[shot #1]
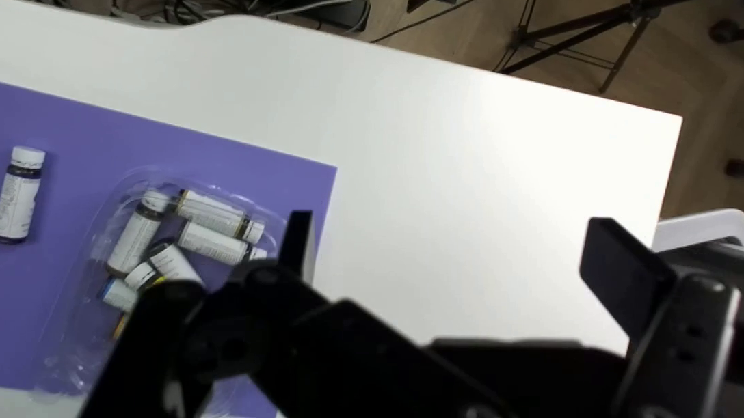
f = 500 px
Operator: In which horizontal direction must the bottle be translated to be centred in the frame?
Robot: right
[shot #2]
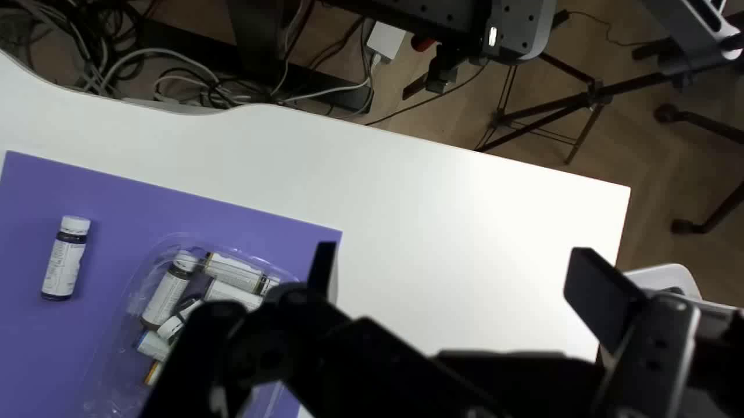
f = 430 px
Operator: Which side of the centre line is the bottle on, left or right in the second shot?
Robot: left
